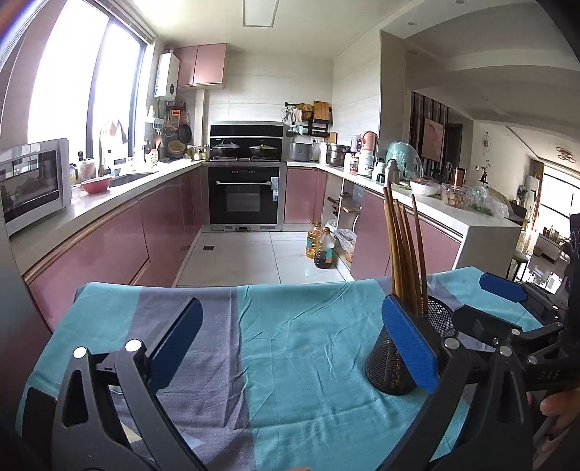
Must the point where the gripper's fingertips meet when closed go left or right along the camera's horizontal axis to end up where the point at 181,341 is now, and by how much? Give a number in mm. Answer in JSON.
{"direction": "left", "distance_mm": 50}

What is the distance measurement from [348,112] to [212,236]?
2052 mm

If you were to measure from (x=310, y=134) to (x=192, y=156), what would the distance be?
152.7 centimetres

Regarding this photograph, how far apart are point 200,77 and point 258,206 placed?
1.75m

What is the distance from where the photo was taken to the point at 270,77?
2377 mm

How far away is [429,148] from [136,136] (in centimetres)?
419.8

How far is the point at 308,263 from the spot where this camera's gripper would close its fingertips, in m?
1.87

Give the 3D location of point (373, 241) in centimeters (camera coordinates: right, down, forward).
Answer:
(49.9, 4.5, 130.6)

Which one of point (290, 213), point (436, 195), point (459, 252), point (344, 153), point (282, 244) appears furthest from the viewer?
point (290, 213)

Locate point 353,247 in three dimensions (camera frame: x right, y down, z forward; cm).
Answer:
(45.4, 10.0, 160.6)

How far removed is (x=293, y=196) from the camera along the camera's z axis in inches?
96.76

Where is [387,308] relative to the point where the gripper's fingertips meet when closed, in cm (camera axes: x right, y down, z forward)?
(5.0, 0.4, -2.5)

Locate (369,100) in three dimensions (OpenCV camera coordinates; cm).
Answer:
(71.8, -123.2, 170.2)

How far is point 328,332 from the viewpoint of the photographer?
0.29 meters

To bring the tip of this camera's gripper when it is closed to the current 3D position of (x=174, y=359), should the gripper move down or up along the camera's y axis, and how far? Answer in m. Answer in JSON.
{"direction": "down", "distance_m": 0.018}

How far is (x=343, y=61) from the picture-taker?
6.936ft

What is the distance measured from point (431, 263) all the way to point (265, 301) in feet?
2.48

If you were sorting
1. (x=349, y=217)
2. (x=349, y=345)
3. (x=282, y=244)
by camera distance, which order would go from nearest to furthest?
(x=349, y=345)
(x=349, y=217)
(x=282, y=244)

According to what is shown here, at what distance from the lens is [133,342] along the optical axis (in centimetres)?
6.2

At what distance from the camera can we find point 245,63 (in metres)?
2.23

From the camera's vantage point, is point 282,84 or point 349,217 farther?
point 282,84

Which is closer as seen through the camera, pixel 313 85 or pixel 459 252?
pixel 459 252

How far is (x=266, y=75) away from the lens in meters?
2.35

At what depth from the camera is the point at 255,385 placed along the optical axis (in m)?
0.21

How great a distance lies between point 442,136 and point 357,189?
302.0 cm

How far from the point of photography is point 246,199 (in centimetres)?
238.8
